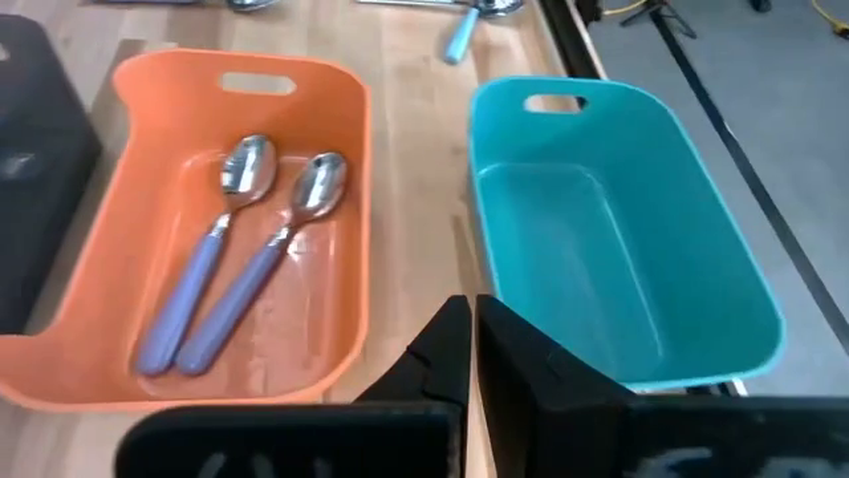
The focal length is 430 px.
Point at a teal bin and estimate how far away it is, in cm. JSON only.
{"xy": [624, 267], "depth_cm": 31.7}
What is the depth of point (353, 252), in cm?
27.5
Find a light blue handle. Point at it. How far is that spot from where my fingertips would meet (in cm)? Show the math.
Where the fingertips would meet: at (474, 313), depth ~ 10.9 cm
Light blue handle: at (166, 332), depth ~ 23.9 cm
Ahead = object depth - fingertip depth = 23.9 - 10.9 = 13.0 cm
Right of the fingertips ~ -15.9 cm
Down from the fingertips ~ 3.3 cm
Straight-line distance = sqrt(ahead**2 + right**2 + down**2) = sqrt(13.0**2 + (-15.9)**2 + 3.3**2) = 20.8 cm
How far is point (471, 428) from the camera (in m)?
0.249
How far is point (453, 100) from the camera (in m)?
0.389
